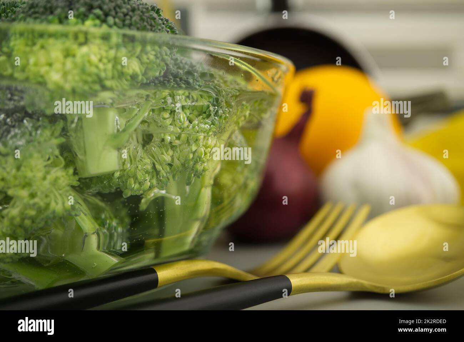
Operator: I'm curious how wide the fork tine at (293, 243) is. (Unit: millimeters) Number only.
Robot: 4
Operator: I'm curious how wide the broccoli stem at (187, 211) is. (Unit: millimeters) Number only.
Robot: 14
Operator: I'm curious how wide the garlic bulb at (387, 172) is. (Unit: millimeters) Number only.
Robot: 57
Operator: How far away does the garlic bulb at (387, 172) sit from the point where this was shot? (Unit: millimeters) Number only.
Robot: 247
